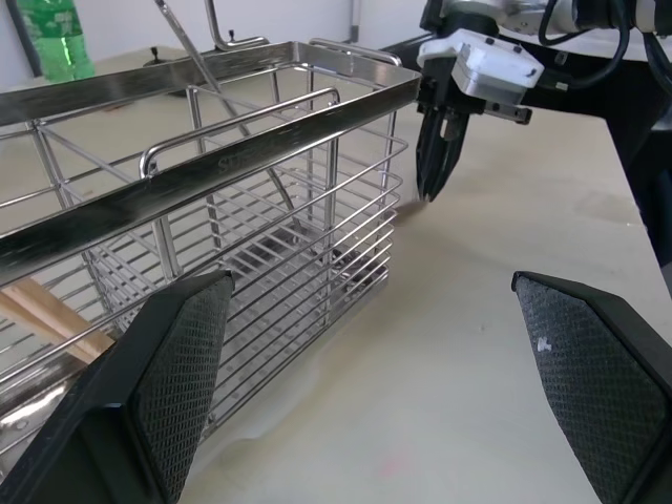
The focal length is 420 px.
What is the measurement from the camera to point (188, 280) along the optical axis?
9.3 cm

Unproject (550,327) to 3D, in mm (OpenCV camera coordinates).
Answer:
(45, 15, 87)

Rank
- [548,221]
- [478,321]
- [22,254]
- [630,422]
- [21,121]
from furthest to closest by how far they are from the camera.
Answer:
1. [548,221]
2. [478,321]
3. [21,121]
4. [22,254]
5. [630,422]

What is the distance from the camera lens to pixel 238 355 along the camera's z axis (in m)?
0.215

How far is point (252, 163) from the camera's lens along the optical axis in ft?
0.454

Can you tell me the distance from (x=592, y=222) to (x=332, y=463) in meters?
0.311

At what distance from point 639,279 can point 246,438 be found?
0.292 meters

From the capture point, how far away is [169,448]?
0.066m

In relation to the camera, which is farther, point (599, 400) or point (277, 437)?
point (277, 437)

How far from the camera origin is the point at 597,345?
0.071 metres

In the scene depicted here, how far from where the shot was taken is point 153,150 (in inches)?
4.29

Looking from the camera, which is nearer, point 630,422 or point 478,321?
point 630,422

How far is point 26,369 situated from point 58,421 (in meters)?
0.084

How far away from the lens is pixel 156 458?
6.2 cm

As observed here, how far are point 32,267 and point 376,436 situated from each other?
6.28 inches

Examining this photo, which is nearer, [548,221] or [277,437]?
[277,437]

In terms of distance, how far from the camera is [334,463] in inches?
7.36

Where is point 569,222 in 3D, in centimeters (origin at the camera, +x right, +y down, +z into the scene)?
(20.4, -2.8, 35.8)

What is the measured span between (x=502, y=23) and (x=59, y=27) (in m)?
0.531

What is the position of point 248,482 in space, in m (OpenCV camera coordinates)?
(-0.037, 0.099, 0.179)

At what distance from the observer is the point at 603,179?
0.431 meters

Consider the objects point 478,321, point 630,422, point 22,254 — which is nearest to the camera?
point 630,422

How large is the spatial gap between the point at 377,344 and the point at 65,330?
156mm
